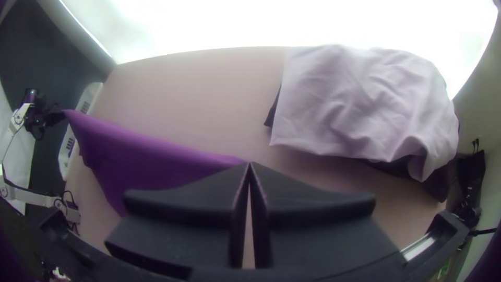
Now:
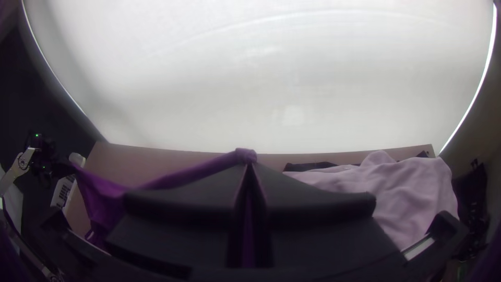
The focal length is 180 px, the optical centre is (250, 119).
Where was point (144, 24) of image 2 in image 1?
out of view
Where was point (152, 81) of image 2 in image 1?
out of view
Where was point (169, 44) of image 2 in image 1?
out of view
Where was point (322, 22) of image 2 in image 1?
out of view
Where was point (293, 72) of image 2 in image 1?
out of view
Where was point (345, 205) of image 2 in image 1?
on the gripper
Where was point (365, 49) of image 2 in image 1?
out of view
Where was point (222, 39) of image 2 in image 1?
out of view
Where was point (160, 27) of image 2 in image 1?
out of view
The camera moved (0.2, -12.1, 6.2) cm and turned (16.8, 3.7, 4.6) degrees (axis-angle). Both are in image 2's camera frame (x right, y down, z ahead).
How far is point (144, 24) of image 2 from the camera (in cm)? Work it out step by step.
Same point in image 1: out of view, so can't triangulate
Depth by eye ≈ 31.4 cm
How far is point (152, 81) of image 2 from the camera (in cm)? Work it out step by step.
Same point in image 1: out of view, so can't triangulate
Depth by eye ≈ 43.7 cm
